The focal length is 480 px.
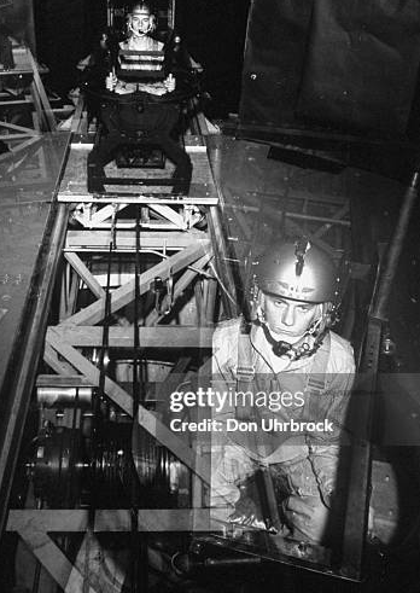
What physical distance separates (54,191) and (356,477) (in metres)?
5.41

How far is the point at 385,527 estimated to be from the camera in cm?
431

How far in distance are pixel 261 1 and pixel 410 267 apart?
5153 mm

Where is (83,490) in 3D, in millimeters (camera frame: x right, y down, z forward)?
(-1097, 1686, 4166)

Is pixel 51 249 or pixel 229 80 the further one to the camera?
pixel 229 80

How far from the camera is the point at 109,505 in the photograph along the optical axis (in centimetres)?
414

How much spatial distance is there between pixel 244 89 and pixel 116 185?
3930 mm

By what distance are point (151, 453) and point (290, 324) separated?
6.04ft

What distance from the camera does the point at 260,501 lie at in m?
4.08

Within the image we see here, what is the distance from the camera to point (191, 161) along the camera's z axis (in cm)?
706

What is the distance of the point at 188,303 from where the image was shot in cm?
852

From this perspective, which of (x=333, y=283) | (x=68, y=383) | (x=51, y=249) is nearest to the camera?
(x=333, y=283)

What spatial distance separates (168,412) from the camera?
500 cm

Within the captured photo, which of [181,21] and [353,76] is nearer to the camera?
[353,76]

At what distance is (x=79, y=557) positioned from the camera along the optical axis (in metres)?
4.43

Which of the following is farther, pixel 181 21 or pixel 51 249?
pixel 181 21

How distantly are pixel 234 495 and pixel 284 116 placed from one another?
24.3 ft

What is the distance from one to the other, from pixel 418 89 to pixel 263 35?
111 inches

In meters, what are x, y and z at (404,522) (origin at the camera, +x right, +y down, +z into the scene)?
(1.70, 1.97, 4.27)

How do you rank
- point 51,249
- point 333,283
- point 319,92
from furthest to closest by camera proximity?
point 319,92, point 51,249, point 333,283

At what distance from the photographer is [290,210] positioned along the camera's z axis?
8.33m

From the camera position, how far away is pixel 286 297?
357cm

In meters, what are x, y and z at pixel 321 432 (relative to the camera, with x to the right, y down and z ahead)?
(0.90, 1.10, 3.93)
